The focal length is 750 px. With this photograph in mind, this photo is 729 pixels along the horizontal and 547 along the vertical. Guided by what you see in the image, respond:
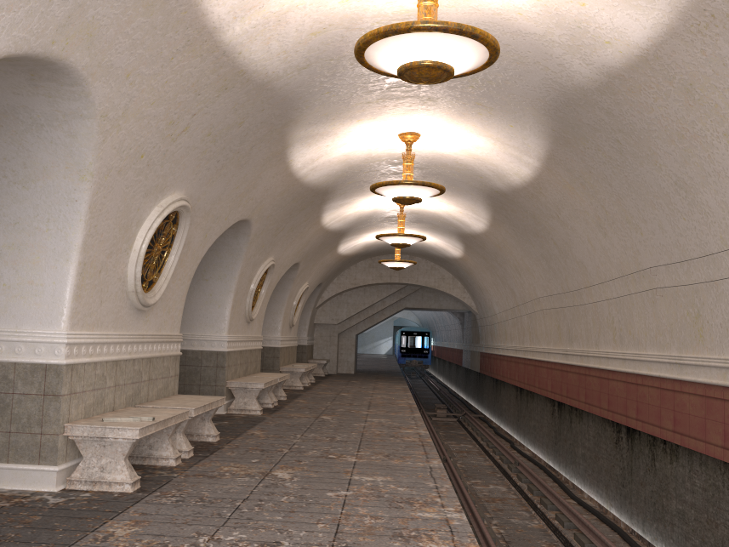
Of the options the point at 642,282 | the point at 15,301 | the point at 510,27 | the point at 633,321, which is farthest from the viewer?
the point at 633,321

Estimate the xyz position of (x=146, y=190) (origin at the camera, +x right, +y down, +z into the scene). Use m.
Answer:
(-1.95, -0.74, 6.70)

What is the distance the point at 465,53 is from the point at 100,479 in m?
4.19

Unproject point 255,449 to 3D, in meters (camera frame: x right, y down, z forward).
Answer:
(-1.20, 1.94, 8.27)

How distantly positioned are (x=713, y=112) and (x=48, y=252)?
520 cm

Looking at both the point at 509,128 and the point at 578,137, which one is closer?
the point at 578,137

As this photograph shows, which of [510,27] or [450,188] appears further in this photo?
[450,188]

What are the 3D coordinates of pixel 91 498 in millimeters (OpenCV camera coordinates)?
(-2026, 1673, 5533)

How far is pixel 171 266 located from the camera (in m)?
8.03

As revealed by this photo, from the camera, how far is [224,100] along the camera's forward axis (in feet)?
22.1

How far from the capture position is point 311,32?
637 cm

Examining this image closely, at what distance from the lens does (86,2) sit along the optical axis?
423 cm

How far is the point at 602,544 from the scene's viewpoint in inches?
332

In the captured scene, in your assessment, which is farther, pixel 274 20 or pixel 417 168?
pixel 417 168

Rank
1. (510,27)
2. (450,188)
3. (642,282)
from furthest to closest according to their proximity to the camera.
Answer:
(450,188) → (642,282) → (510,27)

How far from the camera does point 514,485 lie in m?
13.1

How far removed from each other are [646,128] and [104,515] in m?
5.44

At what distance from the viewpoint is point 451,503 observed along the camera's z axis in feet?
19.7

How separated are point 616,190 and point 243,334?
7.16 m

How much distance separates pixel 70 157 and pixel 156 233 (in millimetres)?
1941

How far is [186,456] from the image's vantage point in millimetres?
7484

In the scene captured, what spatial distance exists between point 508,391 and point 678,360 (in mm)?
11835

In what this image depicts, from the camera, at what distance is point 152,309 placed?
26.0ft
